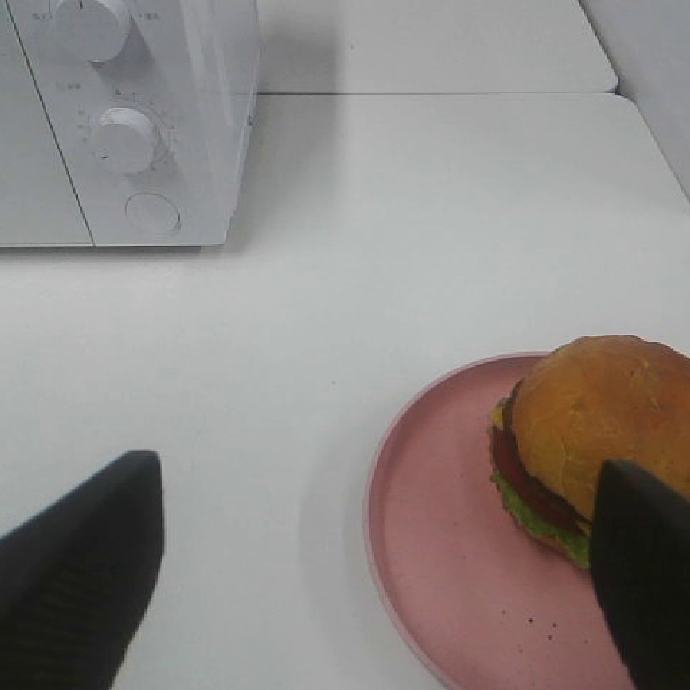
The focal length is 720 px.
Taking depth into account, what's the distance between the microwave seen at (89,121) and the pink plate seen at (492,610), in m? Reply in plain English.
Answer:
A straight line from the microwave seen at (89,121) to the pink plate seen at (492,610) would be 0.363 metres long.
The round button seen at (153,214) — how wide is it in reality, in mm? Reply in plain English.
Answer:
The width of the round button seen at (153,214) is 36 millimetres.
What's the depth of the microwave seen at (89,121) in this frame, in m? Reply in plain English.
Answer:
The range from the camera to the microwave seen at (89,121) is 0.445 metres.
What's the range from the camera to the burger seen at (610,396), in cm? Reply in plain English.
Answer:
The depth of the burger seen at (610,396) is 31.3 centimetres.
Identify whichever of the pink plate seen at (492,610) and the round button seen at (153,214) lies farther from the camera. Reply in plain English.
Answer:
Depth comparison of the pink plate seen at (492,610) and the round button seen at (153,214): the farther is the round button.
